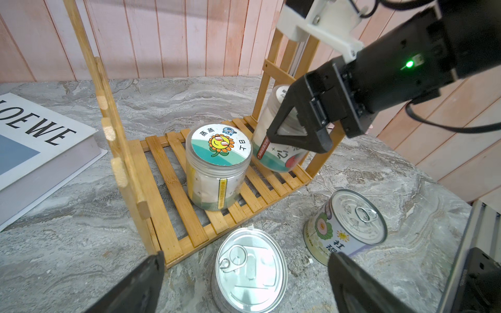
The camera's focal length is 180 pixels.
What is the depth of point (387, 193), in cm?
39.6
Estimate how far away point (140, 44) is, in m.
0.459
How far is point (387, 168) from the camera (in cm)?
46.2
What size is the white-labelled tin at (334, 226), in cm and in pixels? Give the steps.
Physical size ~ 10.5 cm
Edges: (304, 240), (376, 209)
Size in pixels = sqrt((376 - 304)**2 + (240 - 209)**2) = 78 px
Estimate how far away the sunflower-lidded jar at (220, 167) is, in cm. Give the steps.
Physical size ~ 7.2 cm
Edges: (186, 167), (247, 167)
Size in pixels = 247 - 186 = 61 px
Distance = focal length * physical size / size in pixels = 180 * 7.2 / 61 = 21.2 cm
